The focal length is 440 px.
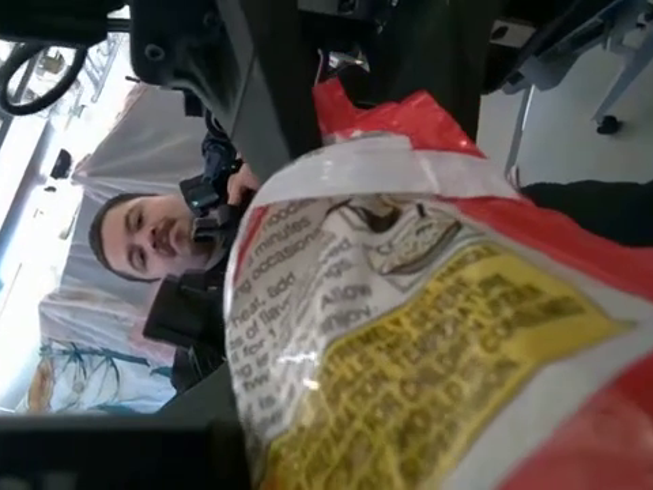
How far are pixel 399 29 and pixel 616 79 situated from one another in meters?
1.795

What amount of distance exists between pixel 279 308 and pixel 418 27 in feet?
0.260

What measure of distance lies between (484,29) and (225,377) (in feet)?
0.332

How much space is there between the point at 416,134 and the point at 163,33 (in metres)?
0.079

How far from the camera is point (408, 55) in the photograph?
0.354ft

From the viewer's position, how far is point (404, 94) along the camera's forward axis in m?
0.108

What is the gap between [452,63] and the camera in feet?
0.334

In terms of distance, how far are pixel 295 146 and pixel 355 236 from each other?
3.3cm

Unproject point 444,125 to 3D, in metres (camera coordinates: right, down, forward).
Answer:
(0.021, -0.022, 0.081)

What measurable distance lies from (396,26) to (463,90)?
0.030 metres

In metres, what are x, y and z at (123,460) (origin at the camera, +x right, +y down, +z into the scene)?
(-0.017, 0.018, 0.036)

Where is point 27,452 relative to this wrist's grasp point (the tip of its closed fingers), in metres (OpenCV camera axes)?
(-0.032, -0.002, -0.074)

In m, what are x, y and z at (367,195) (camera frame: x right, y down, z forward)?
(0.006, -0.008, 0.068)

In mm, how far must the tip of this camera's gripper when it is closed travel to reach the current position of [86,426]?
79

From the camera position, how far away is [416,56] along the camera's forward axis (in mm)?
106

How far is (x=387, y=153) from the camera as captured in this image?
2.95 inches

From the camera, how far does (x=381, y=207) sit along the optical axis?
0.219ft

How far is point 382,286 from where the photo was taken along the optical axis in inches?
2.42

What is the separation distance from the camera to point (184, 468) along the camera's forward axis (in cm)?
3.7

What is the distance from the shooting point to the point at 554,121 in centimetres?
182.5
